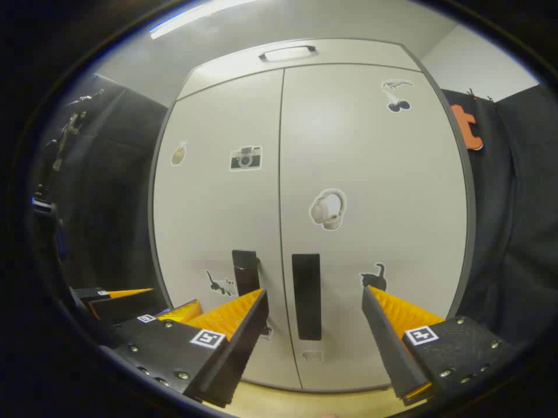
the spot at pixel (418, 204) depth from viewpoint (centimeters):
17.9
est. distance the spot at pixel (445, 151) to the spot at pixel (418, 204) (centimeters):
10.6
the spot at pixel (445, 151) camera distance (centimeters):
16.7
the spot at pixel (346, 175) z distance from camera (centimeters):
20.7
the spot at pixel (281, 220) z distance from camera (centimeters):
22.6
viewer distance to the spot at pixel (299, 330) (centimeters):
21.3
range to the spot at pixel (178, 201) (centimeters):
27.7
